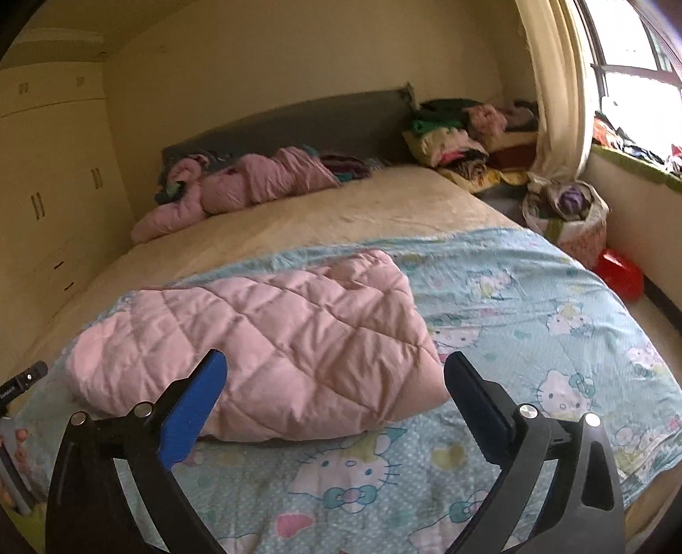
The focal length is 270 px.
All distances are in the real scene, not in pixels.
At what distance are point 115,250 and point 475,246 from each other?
2952 millimetres

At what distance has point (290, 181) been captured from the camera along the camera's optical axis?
1351mm

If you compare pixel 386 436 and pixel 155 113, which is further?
pixel 155 113

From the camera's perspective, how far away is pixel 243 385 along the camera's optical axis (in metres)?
0.238

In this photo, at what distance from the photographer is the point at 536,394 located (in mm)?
225

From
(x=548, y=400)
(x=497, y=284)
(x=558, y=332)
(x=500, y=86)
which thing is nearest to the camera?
(x=548, y=400)

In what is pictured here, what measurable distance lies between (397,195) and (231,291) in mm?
878

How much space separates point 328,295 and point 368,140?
1829 millimetres

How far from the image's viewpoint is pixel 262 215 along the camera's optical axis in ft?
3.900

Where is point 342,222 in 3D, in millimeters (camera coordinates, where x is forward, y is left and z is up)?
(877, -5, 180)

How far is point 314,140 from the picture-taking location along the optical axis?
184.3cm

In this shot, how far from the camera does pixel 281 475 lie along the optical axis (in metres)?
0.215

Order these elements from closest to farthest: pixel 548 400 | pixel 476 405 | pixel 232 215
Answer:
pixel 476 405 < pixel 548 400 < pixel 232 215

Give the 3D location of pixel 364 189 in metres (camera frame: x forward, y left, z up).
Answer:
(1.242, -0.114, 0.419)

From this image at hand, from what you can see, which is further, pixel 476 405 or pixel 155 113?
pixel 155 113

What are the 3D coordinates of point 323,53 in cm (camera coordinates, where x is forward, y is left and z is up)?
(165.7, 13.3, 186.4)

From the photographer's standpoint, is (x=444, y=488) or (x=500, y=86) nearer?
(x=444, y=488)

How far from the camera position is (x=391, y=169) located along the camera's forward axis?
5.354 feet

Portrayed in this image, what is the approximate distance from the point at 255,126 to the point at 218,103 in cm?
50.1

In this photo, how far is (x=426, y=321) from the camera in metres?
0.387

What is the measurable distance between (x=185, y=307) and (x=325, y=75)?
7.278ft

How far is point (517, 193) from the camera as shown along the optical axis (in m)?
1.349

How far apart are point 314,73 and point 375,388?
7.737ft
